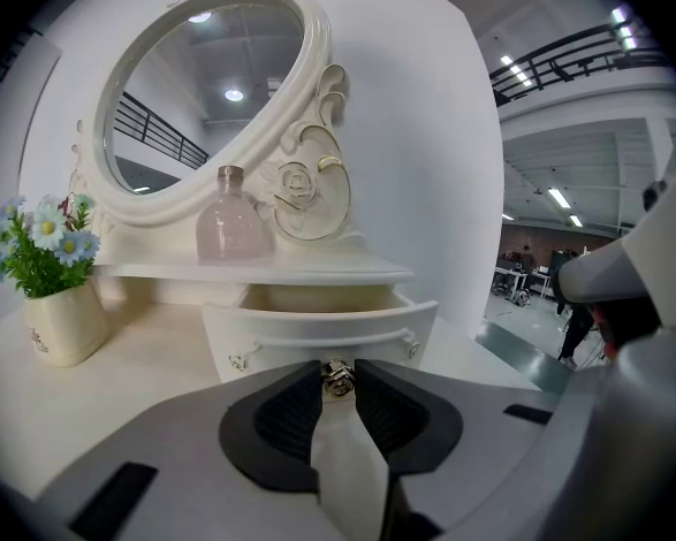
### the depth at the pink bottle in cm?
~16.8 centimeters

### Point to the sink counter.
sink counter not found

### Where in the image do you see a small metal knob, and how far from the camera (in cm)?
(338, 380), 9.7 centimeters

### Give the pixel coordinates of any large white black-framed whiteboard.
not found

